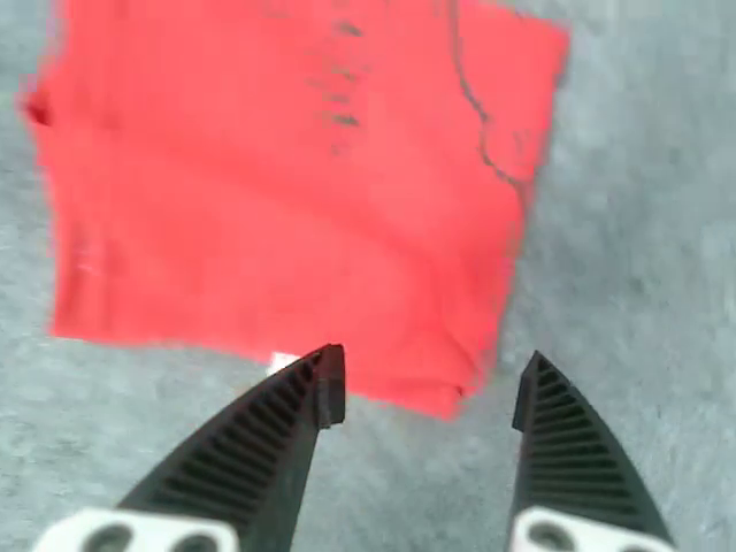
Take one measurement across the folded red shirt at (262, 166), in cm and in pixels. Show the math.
Physical span: about 19.0 cm
Edge pixels: (28, 117), (524, 222)
Span in pixels = sqrt((524 - 28)^2 + (222 - 117)^2) = 507 px
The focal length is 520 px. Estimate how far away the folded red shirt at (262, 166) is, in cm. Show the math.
Depth = focal length * physical span / span in pixels = 520 * 19.0 / 507 = 19.5 cm
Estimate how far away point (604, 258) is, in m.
0.222
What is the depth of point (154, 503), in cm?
7.9
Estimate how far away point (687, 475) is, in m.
0.258
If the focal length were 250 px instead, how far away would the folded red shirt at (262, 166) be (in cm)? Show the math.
Depth = focal length * physical span / span in pixels = 250 * 19.0 / 507 = 9.4 cm
